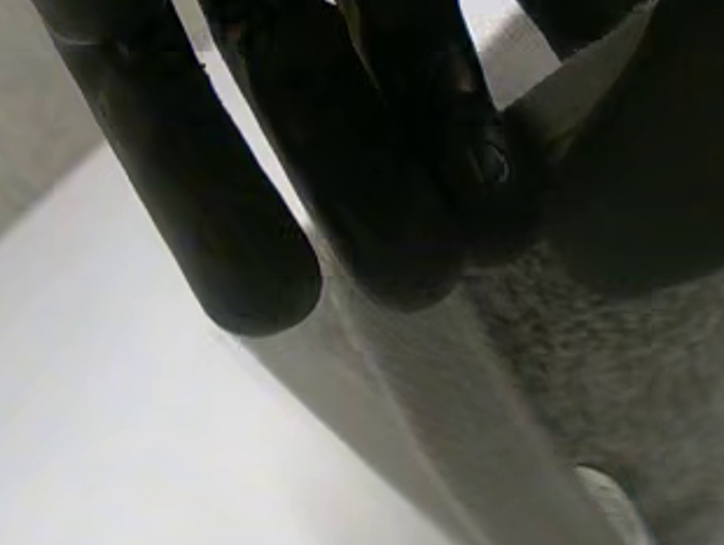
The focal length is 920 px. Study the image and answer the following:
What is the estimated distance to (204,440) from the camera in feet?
1.313

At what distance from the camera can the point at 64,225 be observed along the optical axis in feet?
2.240

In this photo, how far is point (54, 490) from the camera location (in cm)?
44.7

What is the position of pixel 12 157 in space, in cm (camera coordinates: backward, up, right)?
(-74.6, 8.5, -26.0)

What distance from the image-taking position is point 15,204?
75.5 cm

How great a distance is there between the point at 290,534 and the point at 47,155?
506 millimetres

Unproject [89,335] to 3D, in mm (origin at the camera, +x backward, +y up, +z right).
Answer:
(-535, -36, -148)

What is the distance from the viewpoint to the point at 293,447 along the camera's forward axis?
36.4cm

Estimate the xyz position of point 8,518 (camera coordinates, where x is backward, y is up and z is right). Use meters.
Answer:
(-0.455, -0.116, -0.164)

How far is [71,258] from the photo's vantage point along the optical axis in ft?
2.079

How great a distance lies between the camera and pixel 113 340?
0.514 meters

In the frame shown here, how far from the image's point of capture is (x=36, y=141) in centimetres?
75.0

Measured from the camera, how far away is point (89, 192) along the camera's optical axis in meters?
0.701
